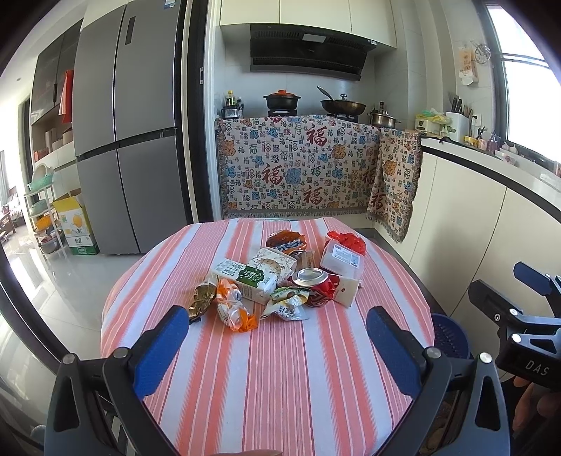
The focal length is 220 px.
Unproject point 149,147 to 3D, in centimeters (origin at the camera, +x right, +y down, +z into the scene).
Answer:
(-68.8, -51.4, 92.0)

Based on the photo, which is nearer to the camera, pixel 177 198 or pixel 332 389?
pixel 332 389

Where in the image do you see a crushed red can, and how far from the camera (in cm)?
(314, 286), 33.8 cm

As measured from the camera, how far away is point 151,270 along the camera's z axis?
16.32 inches

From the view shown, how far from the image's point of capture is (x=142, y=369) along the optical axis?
0.060m

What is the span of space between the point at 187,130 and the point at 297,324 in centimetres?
102.5

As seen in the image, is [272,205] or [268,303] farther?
[272,205]

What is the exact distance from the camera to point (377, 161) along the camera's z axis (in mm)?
1105

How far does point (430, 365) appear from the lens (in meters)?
0.055

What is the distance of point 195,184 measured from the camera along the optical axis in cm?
104.7

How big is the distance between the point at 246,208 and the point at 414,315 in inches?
41.22

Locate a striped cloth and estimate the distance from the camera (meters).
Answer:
[281,368], 0.252 meters

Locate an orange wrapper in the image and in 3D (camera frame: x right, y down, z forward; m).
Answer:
(231, 309), at (-0.069, 0.100, 0.306)

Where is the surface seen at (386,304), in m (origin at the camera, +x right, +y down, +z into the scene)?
(0.201, 0.115, 0.347)

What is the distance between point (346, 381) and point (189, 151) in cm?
111.5

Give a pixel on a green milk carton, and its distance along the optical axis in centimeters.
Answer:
(245, 275), 36.0 centimeters

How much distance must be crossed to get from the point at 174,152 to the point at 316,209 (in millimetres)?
879

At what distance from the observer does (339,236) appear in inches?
19.82

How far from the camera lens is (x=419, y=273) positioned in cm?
92.3

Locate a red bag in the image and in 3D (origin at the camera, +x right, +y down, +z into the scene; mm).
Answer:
[349,240], at (166, -4, 478)

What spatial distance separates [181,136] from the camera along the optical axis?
0.929 meters

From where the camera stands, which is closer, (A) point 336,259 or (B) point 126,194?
(A) point 336,259

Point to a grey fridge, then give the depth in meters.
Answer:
(129, 140), 0.883 meters
